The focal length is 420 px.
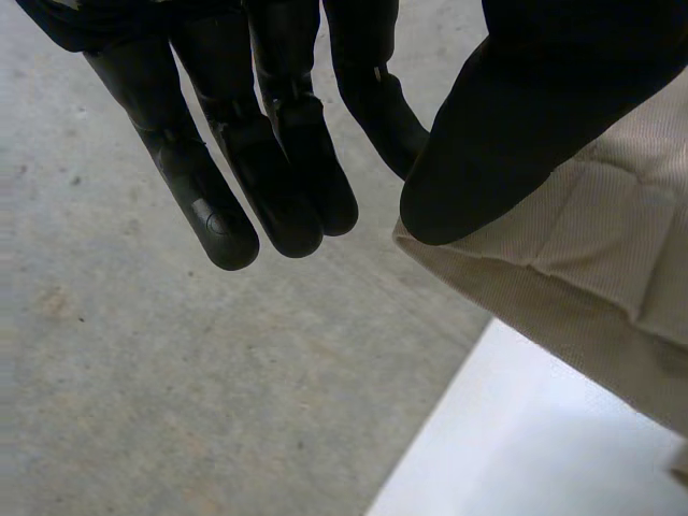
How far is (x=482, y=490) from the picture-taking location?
0.299 m

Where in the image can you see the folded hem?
(581,289)

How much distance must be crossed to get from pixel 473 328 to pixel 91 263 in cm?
44.9

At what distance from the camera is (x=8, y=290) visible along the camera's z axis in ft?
1.482

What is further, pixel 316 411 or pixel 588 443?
pixel 316 411

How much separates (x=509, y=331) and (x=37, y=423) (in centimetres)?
50.1

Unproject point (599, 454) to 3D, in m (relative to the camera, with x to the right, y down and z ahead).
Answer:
(0.139, 0.106, 0.229)

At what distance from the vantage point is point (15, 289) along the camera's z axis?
17.84 inches

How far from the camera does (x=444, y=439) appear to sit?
411 millimetres

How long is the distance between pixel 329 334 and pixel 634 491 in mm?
332

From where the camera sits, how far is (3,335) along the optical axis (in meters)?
0.443

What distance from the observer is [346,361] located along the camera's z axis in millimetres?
486

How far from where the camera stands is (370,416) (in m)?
0.478

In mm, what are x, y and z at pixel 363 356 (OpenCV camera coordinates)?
(22, 110, 490)

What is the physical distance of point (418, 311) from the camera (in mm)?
510

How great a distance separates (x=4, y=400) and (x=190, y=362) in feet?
0.611

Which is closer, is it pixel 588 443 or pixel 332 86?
pixel 588 443

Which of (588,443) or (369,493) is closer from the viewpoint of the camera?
(588,443)
